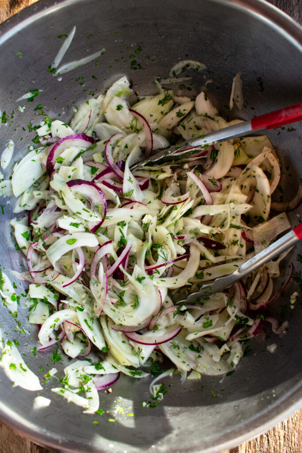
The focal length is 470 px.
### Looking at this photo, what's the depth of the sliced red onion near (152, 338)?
45.8 centimetres

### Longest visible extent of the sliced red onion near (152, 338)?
5.0 centimetres

